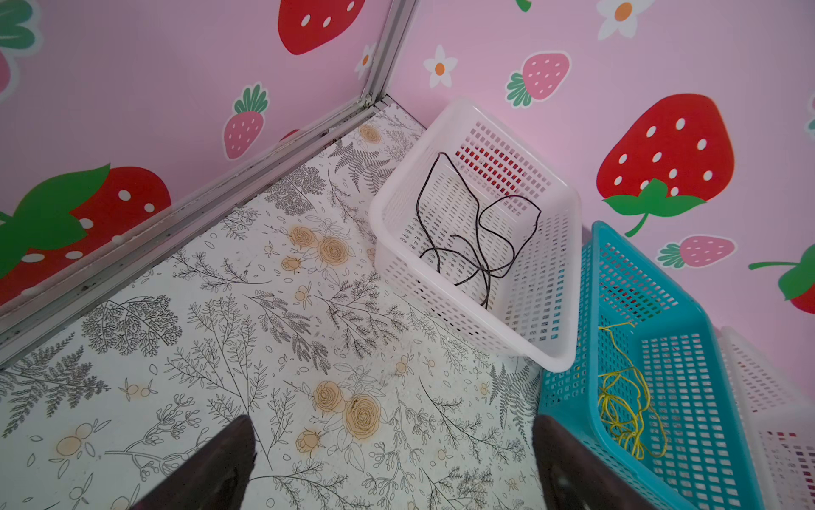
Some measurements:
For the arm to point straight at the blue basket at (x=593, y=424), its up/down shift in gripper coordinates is 16.2 cm down.
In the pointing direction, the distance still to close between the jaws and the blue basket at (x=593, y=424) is 11.9 cm.
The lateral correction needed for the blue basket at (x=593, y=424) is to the right.
